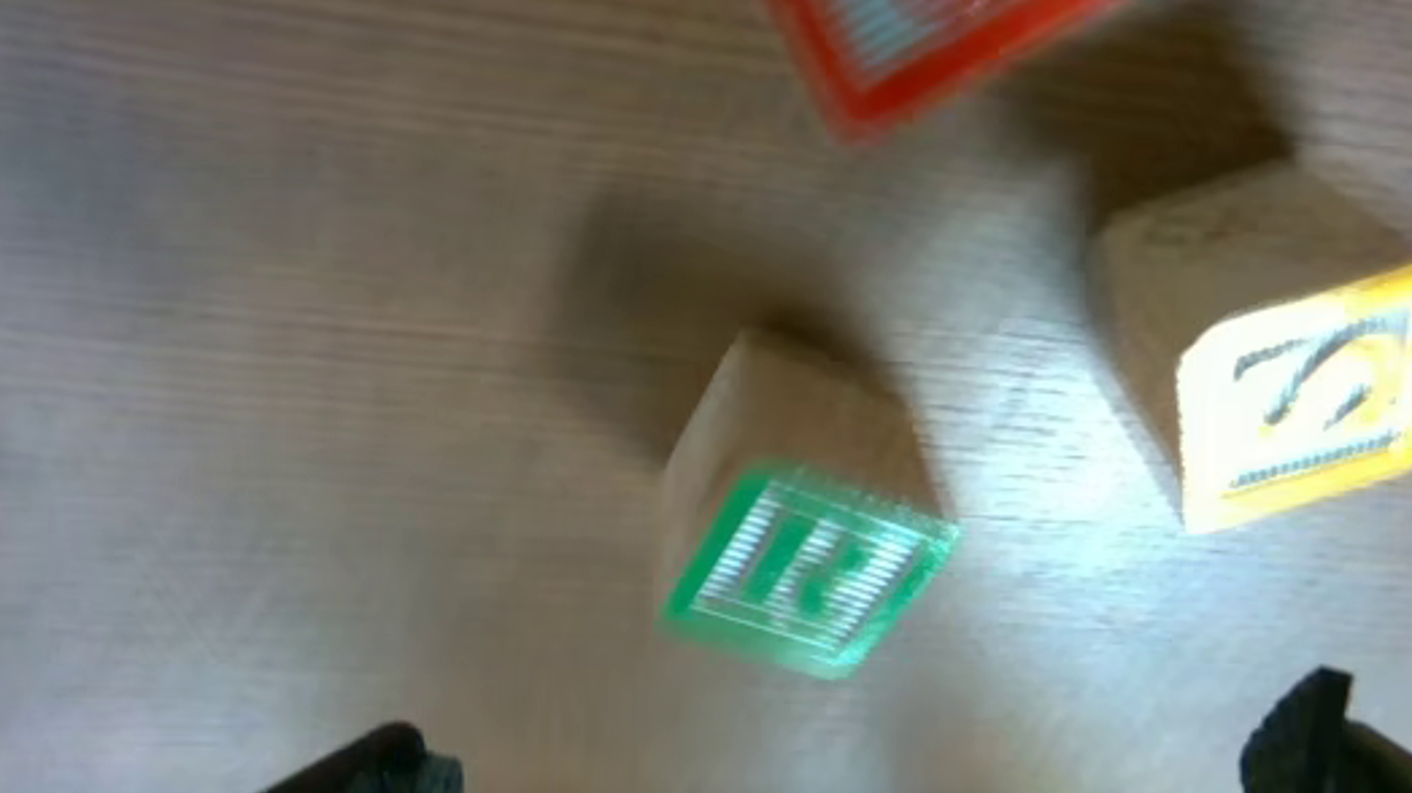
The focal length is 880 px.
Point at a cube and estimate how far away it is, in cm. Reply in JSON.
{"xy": [1286, 327], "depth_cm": 9.3}
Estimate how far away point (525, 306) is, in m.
0.117
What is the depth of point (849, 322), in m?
0.123
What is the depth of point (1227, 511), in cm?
11.0
